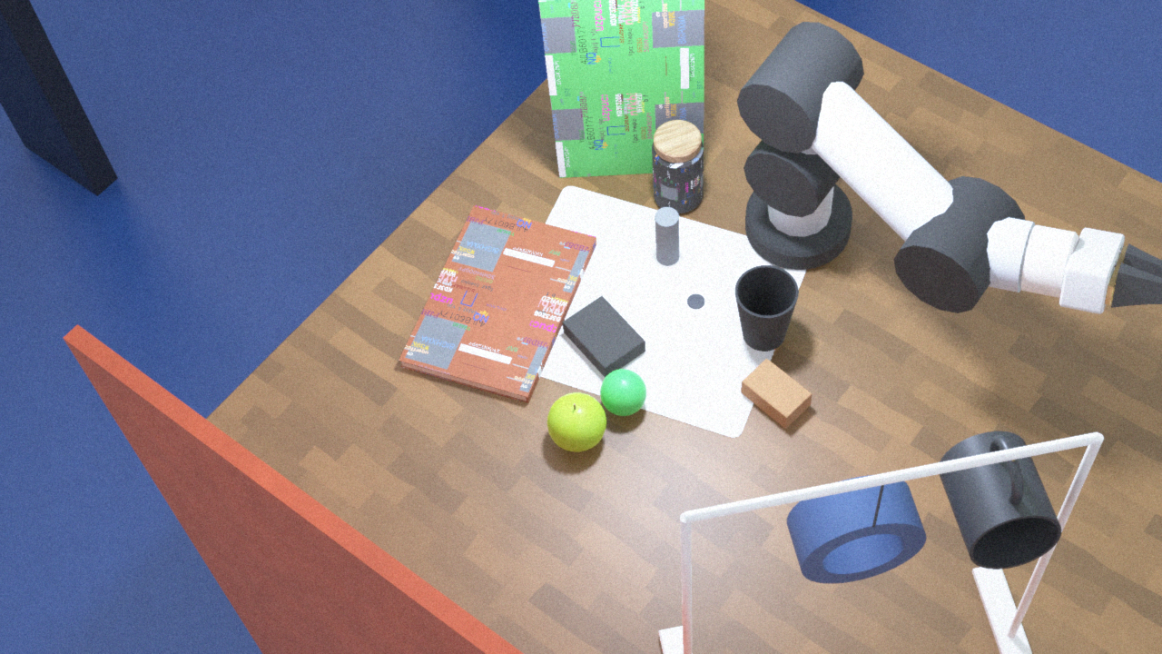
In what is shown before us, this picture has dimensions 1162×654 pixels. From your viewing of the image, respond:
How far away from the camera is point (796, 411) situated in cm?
180.6

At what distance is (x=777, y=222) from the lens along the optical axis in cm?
191.6

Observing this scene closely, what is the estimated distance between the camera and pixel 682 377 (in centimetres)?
186.2

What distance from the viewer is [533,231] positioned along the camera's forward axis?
197.2cm

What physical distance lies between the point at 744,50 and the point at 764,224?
1.048ft

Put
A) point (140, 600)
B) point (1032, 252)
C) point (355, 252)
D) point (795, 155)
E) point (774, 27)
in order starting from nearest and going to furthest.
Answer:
point (1032, 252)
point (795, 155)
point (774, 27)
point (140, 600)
point (355, 252)

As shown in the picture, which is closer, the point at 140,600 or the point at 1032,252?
the point at 1032,252

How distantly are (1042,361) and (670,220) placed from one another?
0.464 metres

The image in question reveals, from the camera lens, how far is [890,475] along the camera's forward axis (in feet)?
4.216

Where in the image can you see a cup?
(766, 300)

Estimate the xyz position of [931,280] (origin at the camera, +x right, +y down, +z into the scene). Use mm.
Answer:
(369, -49, 1669)

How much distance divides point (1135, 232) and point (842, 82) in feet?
1.534

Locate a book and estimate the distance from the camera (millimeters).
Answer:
(499, 303), 1916 millimeters

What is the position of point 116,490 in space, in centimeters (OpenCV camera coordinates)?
(-80.7, 28.3, 275.3)

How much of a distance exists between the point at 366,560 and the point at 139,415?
34.3cm

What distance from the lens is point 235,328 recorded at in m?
2.920

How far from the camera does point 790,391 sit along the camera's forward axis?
71.33 inches

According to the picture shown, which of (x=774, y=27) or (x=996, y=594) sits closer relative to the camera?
(x=996, y=594)

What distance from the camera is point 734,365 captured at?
6.124 feet
